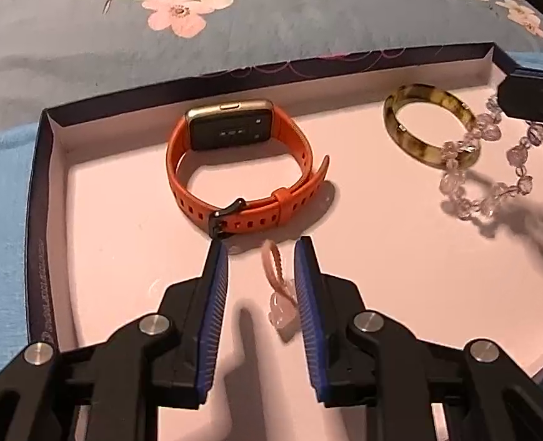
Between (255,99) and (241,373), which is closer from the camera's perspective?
(241,373)

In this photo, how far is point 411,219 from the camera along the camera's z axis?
0.18 m

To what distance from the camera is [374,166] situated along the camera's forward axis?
0.629 ft

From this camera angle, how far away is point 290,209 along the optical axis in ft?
0.53

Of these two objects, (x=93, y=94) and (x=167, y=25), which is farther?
(x=167, y=25)

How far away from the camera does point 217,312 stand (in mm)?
101

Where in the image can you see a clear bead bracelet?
(483, 180)

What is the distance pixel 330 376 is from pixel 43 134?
157mm

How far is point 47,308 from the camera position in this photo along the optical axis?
0.12 metres

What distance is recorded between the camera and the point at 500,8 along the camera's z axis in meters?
0.54

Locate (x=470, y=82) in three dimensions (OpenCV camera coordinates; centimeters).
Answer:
(14.5, -9.3, 23.8)

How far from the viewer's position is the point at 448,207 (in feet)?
0.59

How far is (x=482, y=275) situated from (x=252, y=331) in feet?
0.35

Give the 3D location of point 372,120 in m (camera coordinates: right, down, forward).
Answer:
(0.058, -0.056, 0.211)

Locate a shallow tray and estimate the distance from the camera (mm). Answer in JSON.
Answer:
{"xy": [49, 224], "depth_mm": 141}

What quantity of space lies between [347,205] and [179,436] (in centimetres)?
12.3

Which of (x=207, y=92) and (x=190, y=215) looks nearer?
(x=190, y=215)

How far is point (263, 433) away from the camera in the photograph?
0.402 ft

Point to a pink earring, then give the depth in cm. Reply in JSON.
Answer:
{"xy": [280, 299], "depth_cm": 14.2}

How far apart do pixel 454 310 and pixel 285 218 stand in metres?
0.09
